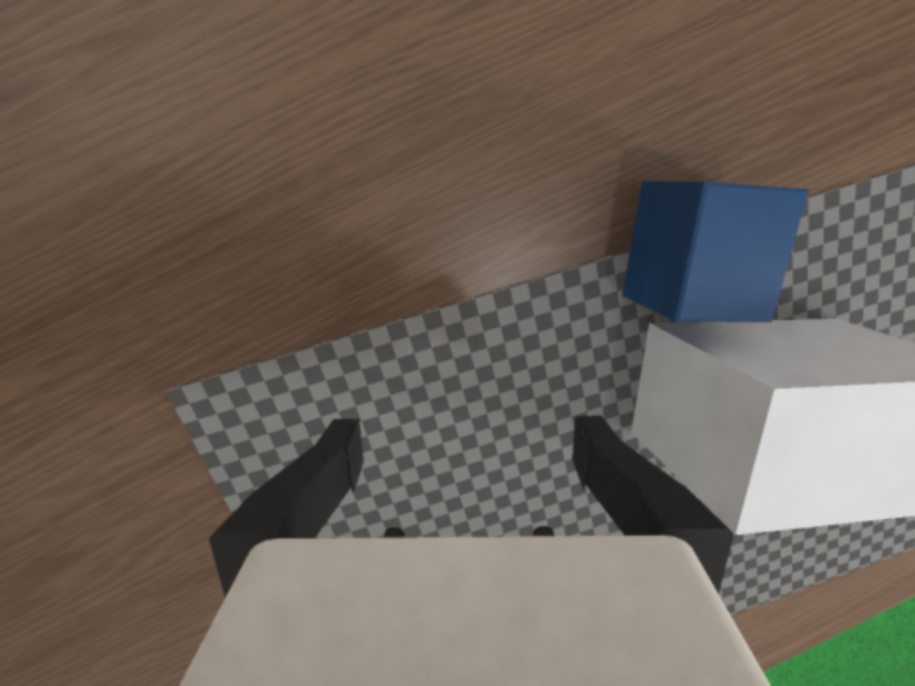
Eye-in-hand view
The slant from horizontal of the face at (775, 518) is 0 deg.
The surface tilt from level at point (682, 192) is 90 deg.
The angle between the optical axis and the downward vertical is 21 deg.
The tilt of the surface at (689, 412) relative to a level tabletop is 90 deg.
